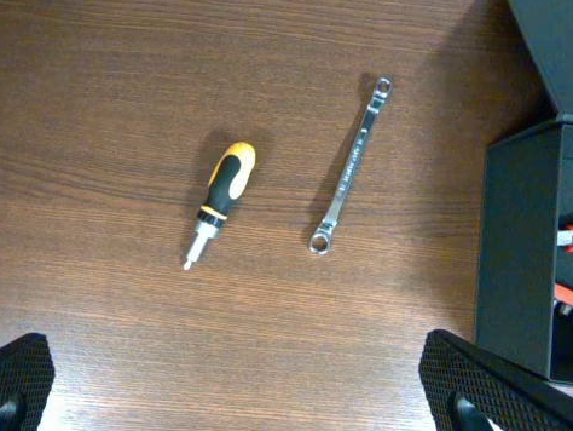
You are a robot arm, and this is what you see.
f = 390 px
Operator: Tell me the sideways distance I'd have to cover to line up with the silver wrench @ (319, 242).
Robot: 7 cm right.
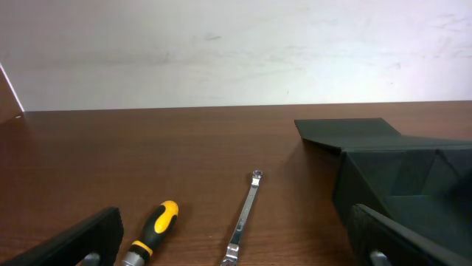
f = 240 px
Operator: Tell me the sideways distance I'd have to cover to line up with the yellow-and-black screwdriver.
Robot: 9 cm left.
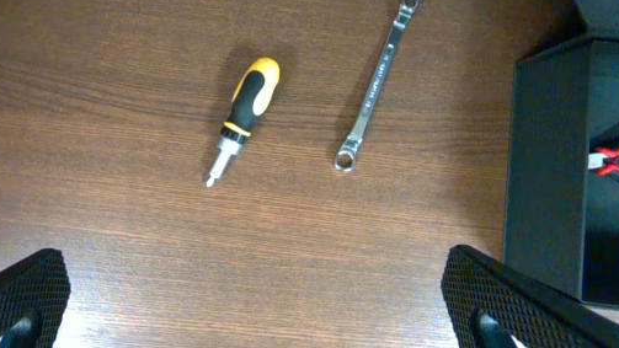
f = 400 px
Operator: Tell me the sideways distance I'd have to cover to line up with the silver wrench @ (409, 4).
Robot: 13 cm right.
